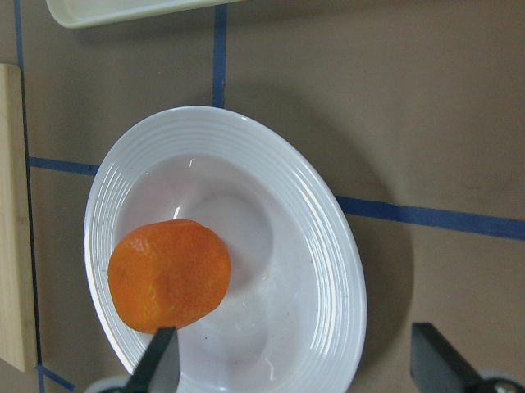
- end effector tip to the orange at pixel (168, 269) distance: 92 millimeters
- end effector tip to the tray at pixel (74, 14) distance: 314 millimeters
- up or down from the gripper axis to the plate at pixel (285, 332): down
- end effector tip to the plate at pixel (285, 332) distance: 92 millimeters
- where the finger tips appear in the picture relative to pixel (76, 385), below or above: above
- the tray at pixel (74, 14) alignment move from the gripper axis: left: 172 millimeters, up: 196 millimeters
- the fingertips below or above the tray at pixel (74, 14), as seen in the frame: below
